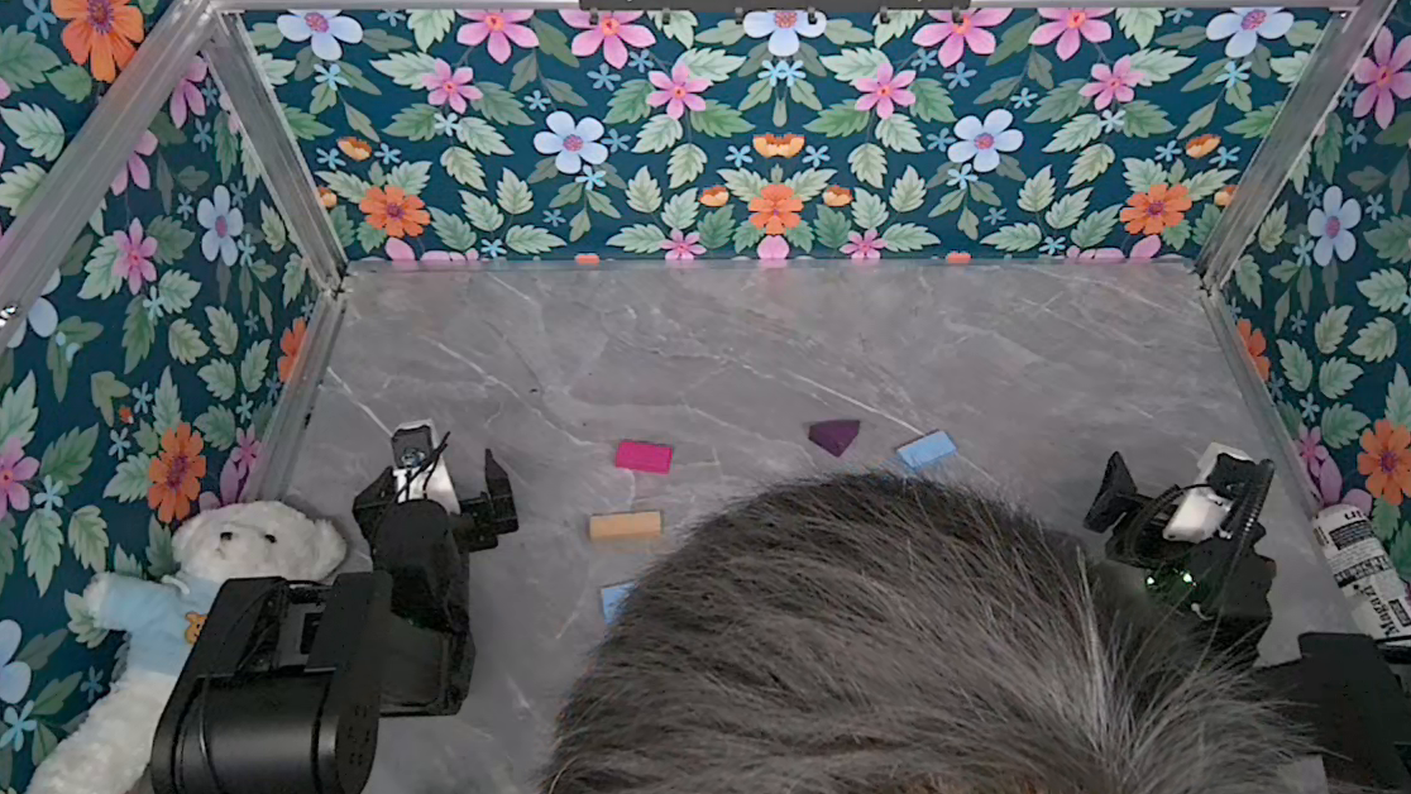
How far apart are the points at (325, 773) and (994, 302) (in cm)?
95.1
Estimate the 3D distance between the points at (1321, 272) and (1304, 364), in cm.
11.1
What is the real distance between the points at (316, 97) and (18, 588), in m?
0.590
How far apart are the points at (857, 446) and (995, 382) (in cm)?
19.1
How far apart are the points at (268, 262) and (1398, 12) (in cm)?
127.8
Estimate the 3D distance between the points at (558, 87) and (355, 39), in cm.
22.0
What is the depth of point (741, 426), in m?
1.074
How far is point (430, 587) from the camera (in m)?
0.737
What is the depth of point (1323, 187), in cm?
105.7
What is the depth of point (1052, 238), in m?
1.242
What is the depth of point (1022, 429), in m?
1.076
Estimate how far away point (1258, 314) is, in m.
1.186
